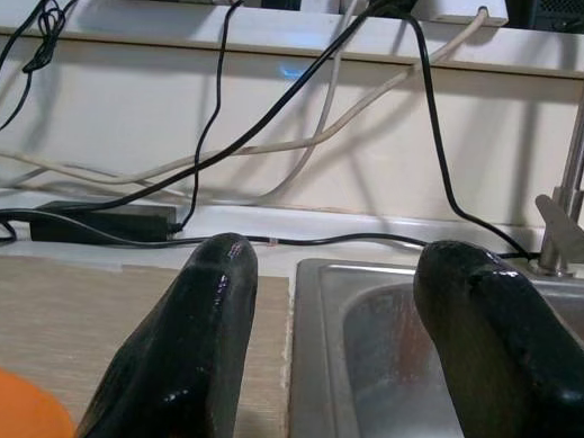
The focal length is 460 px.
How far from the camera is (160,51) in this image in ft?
1.549

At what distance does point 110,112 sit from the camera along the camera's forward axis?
0.487 m

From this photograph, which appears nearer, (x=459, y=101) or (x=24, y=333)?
(x=24, y=333)

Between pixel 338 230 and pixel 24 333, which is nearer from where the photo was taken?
pixel 24 333

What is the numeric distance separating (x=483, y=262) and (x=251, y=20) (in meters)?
0.422

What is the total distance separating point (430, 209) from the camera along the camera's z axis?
0.513m

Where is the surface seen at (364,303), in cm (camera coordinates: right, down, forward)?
(6.1, 7.0, 37.5)

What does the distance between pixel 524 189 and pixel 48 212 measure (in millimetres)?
510

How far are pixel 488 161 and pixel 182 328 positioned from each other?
1.641 ft

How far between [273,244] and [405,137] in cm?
18.7

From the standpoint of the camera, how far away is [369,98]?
0.417 m

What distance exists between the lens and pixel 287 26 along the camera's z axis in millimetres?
443

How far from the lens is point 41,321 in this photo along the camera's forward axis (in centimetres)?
27.9

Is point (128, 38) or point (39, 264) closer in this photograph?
point (39, 264)

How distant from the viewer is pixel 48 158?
0.502 meters

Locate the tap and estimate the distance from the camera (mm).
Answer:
(573, 167), 435 mm

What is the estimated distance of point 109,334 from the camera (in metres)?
0.269

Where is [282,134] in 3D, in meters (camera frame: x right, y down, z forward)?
(-0.009, -0.092, 0.488)
